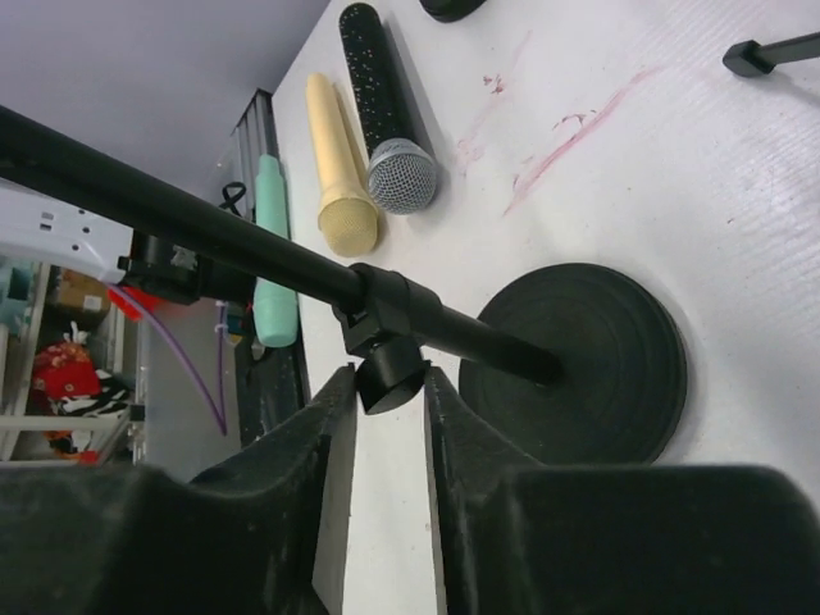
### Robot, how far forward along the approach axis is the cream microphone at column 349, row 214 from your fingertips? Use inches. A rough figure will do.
9 inches.

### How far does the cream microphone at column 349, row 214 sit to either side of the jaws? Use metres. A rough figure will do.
0.04 metres left.

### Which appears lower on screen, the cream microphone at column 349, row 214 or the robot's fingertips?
The robot's fingertips.

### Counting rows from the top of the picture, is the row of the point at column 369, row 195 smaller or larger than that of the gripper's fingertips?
Smaller.

